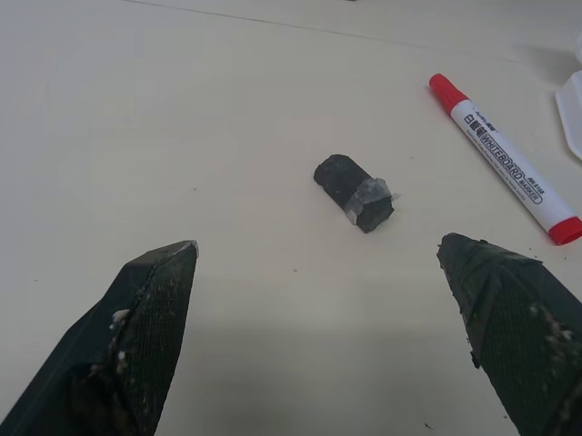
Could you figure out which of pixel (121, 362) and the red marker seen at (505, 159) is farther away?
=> The red marker seen at (505, 159) lies farther out.
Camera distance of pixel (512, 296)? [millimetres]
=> About 71 millimetres from the camera.
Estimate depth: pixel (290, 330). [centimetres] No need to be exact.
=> 12 centimetres from the camera.
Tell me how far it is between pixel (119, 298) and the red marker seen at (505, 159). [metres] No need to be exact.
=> Estimated: 0.20 metres.
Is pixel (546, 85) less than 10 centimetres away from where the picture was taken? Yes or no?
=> no
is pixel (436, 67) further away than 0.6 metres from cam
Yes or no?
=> no
